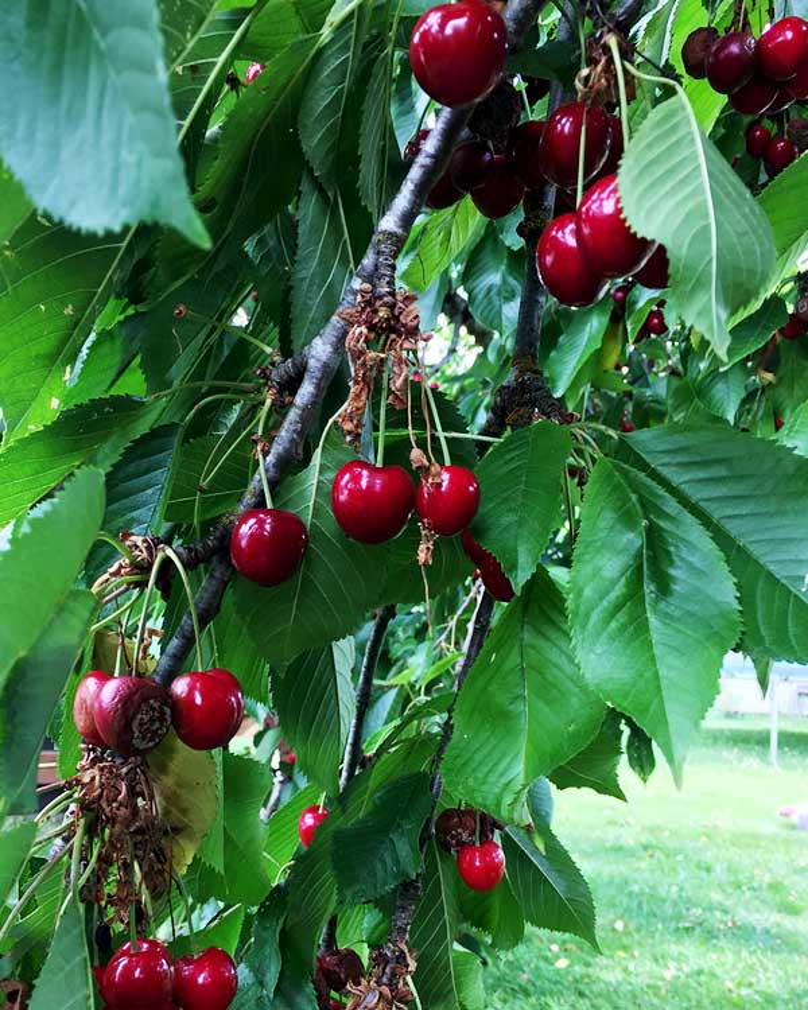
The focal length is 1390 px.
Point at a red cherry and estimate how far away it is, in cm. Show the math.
Pixel: (609, 233)
Opposite edges: (593, 186), (624, 275)
Size in the image = sqrt((624 - 593)^2 + (275 - 186)^2) = 94 px
Actual size ≈ 2.4 cm
Depth = focal length * actual size / size in the image = 1390 * 2.4 / 94 = 35.5 cm
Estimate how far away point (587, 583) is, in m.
0.366
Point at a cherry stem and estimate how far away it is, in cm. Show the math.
Pixel: (190, 598)
Opposite edges: (171, 547), (201, 668)
Size in the image = sqrt((201 - 171)^2 + (668 - 547)^2) = 125 px
Actual size ≈ 3.4 cm
Depth = focal length * actual size / size in the image = 1390 * 3.4 / 125 = 37.8 cm
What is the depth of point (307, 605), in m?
0.413
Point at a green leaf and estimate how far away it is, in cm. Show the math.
Pixel: (651, 606)
Opposite edges: (618, 463), (680, 776)
Size in the image = sqrt((680 - 618)^2 + (776 - 463)^2) = 319 px
Actual size ≈ 8.2 cm
Depth = focal length * actual size / size in the image = 1390 * 8.2 / 319 = 35.7 cm
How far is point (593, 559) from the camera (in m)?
0.371
